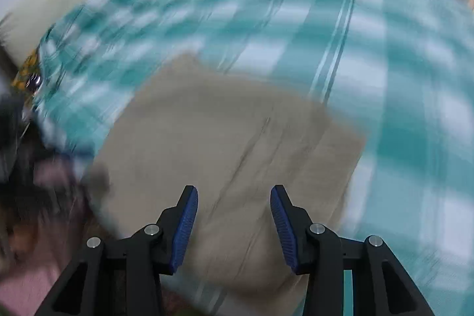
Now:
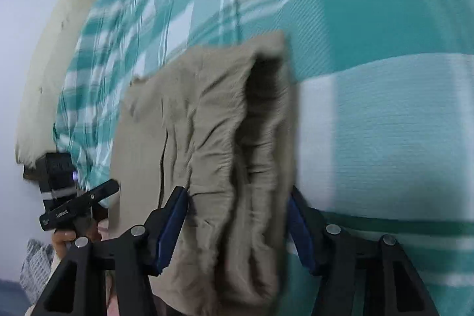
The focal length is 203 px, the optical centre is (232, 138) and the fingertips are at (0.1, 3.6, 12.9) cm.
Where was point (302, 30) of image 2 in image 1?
[366, 139]
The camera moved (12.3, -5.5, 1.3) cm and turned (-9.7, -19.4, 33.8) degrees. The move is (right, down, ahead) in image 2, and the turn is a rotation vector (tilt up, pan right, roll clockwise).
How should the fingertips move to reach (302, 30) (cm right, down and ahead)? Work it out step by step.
Match in image 1: (366, 139)
Lens distortion: too large to triangulate
Depth by eye ≈ 11.5 cm
Right of the camera ≈ 4.6 cm
Down from the camera ≈ -7.1 cm
From the fingertips = (right, down, depth) - fingertips = (4.6, -7.1, 11.5) - (0.1, 3.6, 12.9) = (4.5, -10.7, -1.4) cm
Would the fingertips close on that exact spot? no
